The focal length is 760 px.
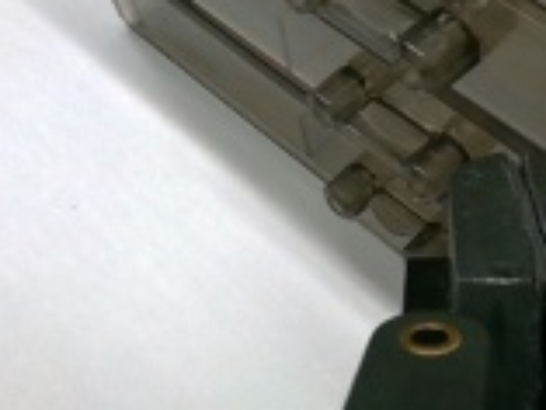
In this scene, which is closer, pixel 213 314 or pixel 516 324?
pixel 516 324

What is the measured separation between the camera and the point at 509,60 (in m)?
0.108

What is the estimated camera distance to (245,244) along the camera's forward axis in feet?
0.663

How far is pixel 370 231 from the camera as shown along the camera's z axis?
0.194 meters

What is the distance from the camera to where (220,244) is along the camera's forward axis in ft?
0.668

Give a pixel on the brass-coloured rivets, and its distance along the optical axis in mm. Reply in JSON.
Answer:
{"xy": [432, 335], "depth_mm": 71}

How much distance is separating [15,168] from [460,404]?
189 millimetres

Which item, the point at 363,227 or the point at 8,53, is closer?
the point at 363,227

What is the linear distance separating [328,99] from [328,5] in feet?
0.102

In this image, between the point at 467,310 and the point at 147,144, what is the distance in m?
0.161

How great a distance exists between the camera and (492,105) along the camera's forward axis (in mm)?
120

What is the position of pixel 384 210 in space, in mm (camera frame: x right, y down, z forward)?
(27, 1, 182)

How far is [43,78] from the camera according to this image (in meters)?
0.244

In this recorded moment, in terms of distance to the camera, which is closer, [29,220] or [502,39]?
[502,39]

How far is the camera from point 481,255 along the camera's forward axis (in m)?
0.078

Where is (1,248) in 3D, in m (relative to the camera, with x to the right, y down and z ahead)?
(-0.067, 0.011, 0.215)

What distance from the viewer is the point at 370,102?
0.154m

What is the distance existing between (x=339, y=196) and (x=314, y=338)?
0.035 metres
